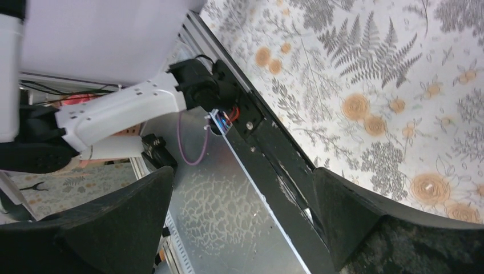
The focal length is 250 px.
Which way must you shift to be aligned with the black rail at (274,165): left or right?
Pretty sure it's right.

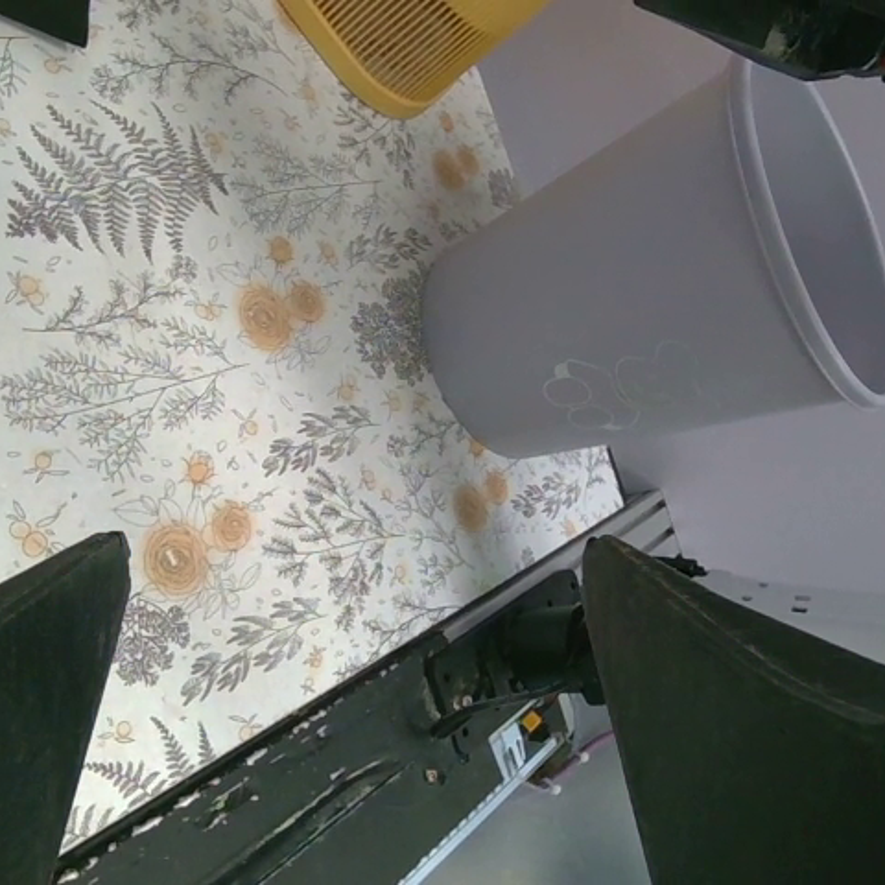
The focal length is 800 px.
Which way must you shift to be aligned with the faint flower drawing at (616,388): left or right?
Pretty sure it's right.

